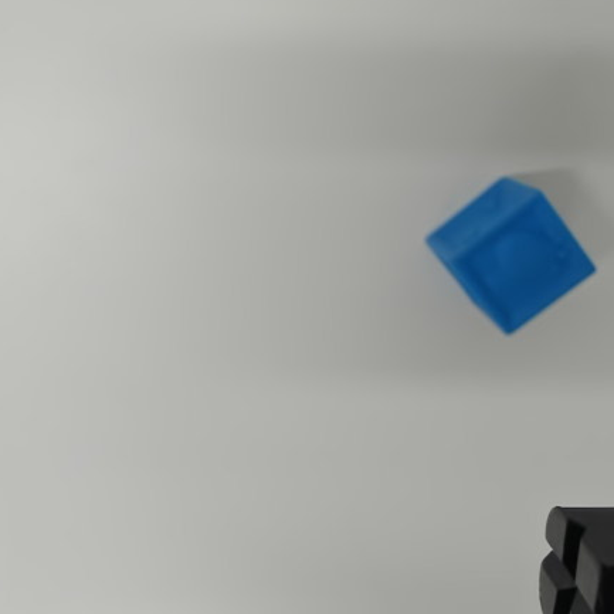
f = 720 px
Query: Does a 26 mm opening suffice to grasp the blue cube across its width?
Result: no
